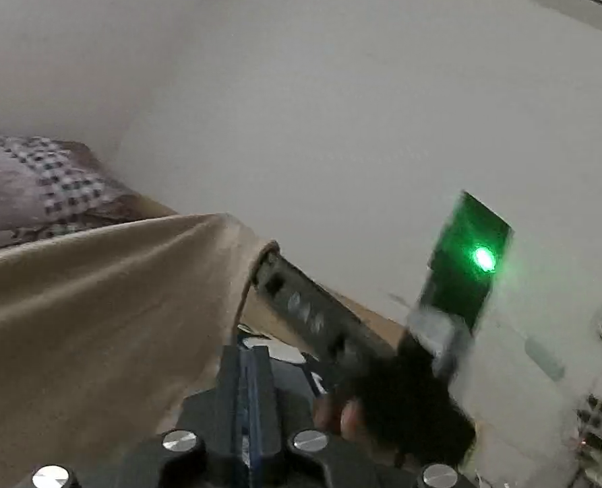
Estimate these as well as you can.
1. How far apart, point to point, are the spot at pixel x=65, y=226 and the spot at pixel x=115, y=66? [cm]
About 81.8 centimeters
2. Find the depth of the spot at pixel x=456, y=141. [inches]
About 49.4 inches
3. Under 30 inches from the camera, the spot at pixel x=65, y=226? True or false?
False
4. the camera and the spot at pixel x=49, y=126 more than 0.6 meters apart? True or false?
True
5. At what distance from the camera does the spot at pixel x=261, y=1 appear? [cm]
About 162.6 centimeters
